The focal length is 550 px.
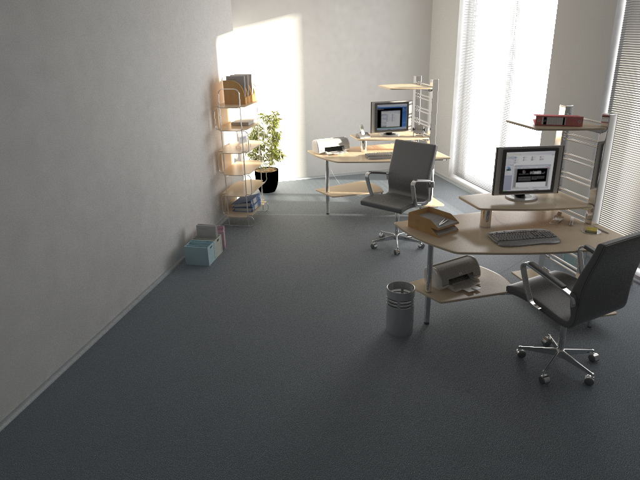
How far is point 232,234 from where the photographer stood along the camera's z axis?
6.28 metres

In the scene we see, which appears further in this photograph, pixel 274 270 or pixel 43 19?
pixel 274 270

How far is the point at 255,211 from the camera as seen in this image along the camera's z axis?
21.6 feet

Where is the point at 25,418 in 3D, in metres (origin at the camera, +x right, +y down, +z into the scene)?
(-1.80, 1.09, 3.39)

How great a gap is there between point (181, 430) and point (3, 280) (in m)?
1.38

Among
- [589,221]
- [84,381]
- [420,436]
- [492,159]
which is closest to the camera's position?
[420,436]

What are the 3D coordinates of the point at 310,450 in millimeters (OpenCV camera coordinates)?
(-50, 1173, 3083)

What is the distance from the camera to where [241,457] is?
305 cm

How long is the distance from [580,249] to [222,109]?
4146mm

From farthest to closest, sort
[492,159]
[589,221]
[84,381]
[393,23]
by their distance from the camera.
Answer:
1. [393,23]
2. [492,159]
3. [589,221]
4. [84,381]

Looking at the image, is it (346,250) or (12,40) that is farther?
(346,250)

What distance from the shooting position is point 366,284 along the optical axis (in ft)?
16.4

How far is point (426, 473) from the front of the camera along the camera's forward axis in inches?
115

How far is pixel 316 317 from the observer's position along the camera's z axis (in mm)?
4477

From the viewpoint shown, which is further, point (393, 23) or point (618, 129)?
point (393, 23)

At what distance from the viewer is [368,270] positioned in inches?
208

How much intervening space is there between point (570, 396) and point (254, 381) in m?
2.02

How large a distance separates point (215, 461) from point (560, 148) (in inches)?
129

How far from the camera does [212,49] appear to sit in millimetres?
6101

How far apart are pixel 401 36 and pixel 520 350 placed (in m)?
5.61

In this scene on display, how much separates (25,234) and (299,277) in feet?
7.94

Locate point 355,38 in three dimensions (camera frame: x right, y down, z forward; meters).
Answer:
(0.51, -2.87, 7.89)

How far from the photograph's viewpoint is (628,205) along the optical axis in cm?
504
